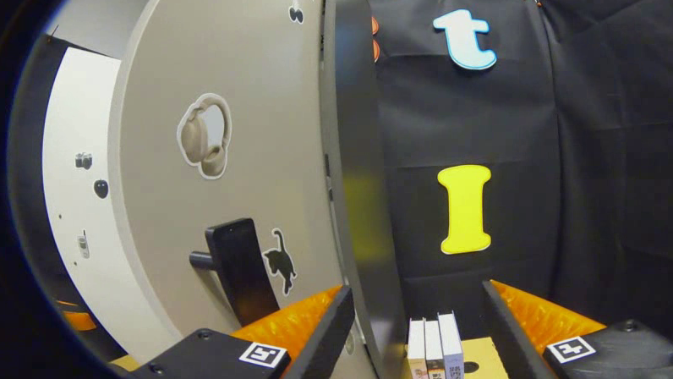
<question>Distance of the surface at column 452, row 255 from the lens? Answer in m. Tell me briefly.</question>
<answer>Close to 0.711m.</answer>
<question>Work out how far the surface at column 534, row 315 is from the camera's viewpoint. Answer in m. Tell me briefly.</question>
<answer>It's about 0.078m away.</answer>
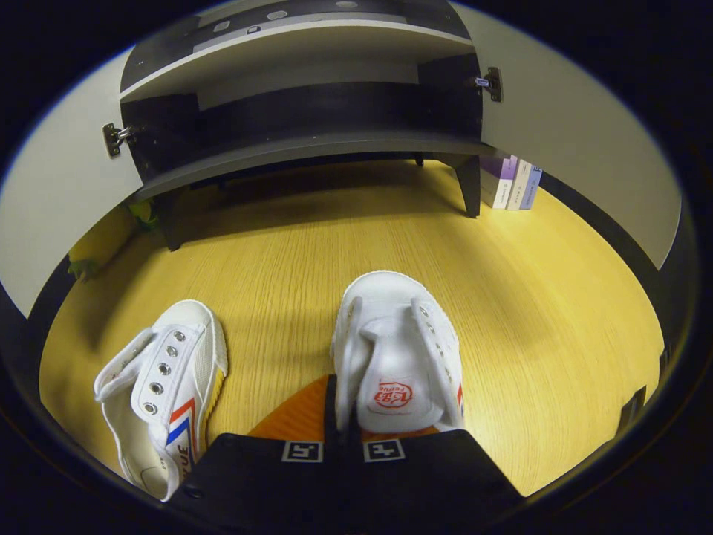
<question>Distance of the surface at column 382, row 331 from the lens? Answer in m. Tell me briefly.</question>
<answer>Close to 0.130m.</answer>
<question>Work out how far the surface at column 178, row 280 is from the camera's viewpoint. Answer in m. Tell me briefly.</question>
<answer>It's about 0.249m away.</answer>
